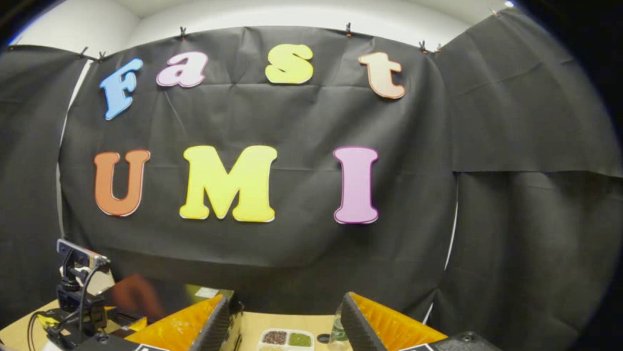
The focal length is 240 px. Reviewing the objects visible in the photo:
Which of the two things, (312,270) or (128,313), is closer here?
(128,313)

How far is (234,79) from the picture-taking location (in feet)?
2.58

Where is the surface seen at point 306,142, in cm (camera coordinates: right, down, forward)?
(-1.5, -12.8, 77.0)

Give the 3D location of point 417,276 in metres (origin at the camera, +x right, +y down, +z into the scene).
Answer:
(0.415, 0.405, 0.724)

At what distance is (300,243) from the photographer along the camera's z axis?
0.71 meters

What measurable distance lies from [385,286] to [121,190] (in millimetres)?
1069

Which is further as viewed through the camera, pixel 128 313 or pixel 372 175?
pixel 372 175

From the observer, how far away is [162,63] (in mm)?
749

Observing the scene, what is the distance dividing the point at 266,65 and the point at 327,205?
0.65 meters

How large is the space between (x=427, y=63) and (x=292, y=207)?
975 millimetres

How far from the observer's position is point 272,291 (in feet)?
2.24

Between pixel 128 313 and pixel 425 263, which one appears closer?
pixel 128 313

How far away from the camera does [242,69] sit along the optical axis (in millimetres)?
795

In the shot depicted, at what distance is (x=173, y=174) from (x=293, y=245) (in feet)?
1.65

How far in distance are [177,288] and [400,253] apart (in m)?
0.72

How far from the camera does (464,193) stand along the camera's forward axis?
71.9 centimetres

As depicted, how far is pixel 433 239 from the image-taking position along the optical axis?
0.74 m

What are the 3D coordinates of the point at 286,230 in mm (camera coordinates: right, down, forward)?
(-79, 199, 717)

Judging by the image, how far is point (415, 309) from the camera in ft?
2.32

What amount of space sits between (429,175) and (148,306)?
97.2cm

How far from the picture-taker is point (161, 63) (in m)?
0.75
